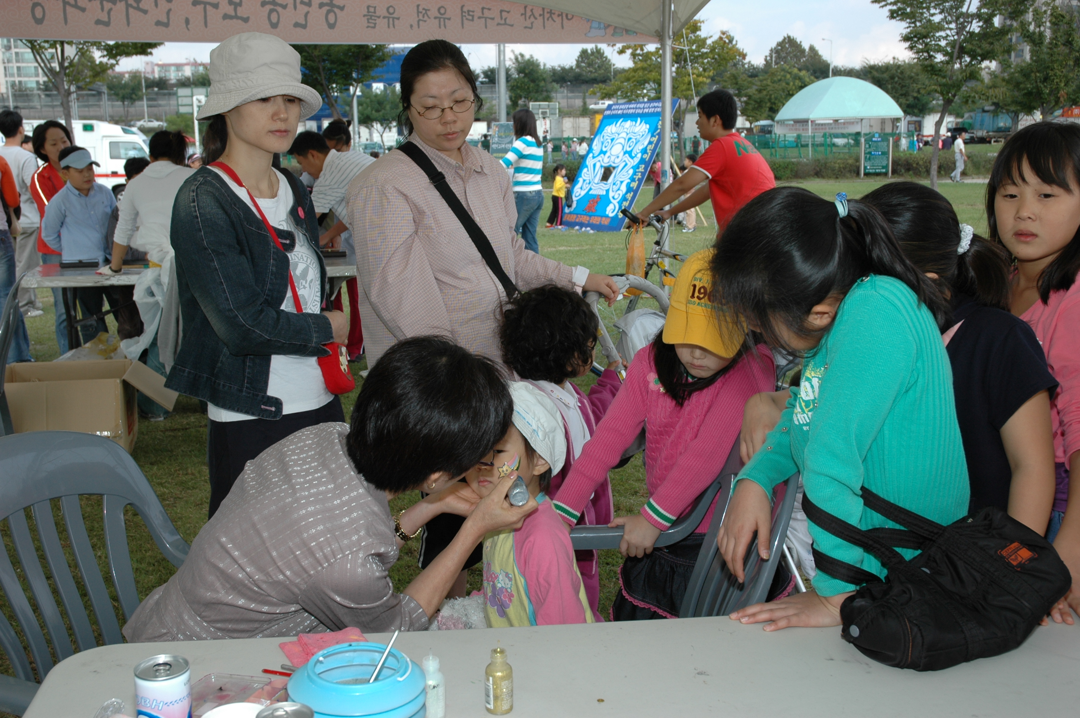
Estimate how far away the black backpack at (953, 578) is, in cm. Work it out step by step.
Edges: (813, 549), (1068, 588)
True span ~ 34.8 cm
Span in pixels = sqrt((1068 - 813)**2 + (588 - 549)**2) = 258 px
Focal length ~ 790 px
Depth = focal length * true span / span in pixels = 790 * 34.8 / 258 = 106.6 cm
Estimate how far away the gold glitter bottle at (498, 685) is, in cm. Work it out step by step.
Edges: (498, 647), (498, 714)
True span ~ 8.6 cm
Span in pixels = 714 - 647 = 67 px
Depth = focal length * true span / span in pixels = 790 * 8.6 / 67 = 101.4 cm
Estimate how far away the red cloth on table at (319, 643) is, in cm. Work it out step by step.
Edges: (285, 655), (358, 628)
True span ~ 11.0 cm
Span in pixels = sqrt((358 - 285)**2 + (655 - 628)**2) = 78 px
Depth = focal length * true span / span in pixels = 790 * 11.0 / 78 = 111.4 cm
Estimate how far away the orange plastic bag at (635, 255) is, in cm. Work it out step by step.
Edges: (637, 224), (633, 295)
True span ~ 38.5 cm
Span in pixels = sqrt((637 - 633)**2 + (295 - 224)**2) = 71 px
Depth = focal length * true span / span in pixels = 790 * 38.5 / 71 = 428.4 cm
